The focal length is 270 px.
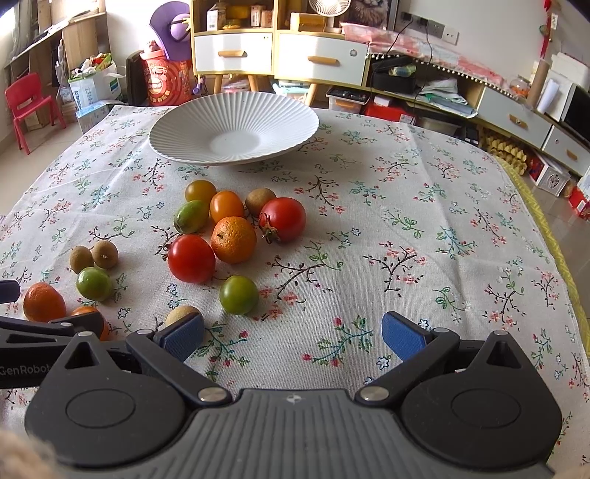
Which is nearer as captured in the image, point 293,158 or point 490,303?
point 490,303

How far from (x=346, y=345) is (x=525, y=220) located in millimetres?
326

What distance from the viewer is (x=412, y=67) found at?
841mm

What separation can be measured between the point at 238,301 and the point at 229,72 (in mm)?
1198

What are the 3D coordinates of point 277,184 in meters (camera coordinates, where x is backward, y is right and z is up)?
(-0.274, -0.016, 0.067)

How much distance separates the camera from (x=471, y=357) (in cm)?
7.4

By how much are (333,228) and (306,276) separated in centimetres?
6.1

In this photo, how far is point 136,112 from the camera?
43.2cm

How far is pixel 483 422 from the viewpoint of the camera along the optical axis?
0.038 meters

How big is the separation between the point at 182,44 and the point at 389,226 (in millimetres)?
1336

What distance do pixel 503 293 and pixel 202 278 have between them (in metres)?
0.268

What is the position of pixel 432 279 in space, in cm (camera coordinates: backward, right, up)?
(-21.0, 11.8, -2.4)

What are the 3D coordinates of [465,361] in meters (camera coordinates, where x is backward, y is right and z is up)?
(-0.075, 0.060, -0.038)

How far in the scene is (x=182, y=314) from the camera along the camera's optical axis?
16.7 centimetres

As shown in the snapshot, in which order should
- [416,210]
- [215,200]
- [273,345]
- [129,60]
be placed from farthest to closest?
[129,60]
[416,210]
[215,200]
[273,345]

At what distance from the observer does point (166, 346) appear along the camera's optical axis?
0.280 ft

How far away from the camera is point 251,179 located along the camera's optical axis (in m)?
0.282

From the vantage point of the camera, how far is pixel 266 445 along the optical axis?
41 mm

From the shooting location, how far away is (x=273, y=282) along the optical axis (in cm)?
20.8

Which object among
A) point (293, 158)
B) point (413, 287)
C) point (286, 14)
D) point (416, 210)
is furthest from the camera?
point (286, 14)

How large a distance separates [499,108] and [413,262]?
1222 millimetres

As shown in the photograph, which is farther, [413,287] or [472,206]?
[472,206]

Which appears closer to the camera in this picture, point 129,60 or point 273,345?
point 273,345
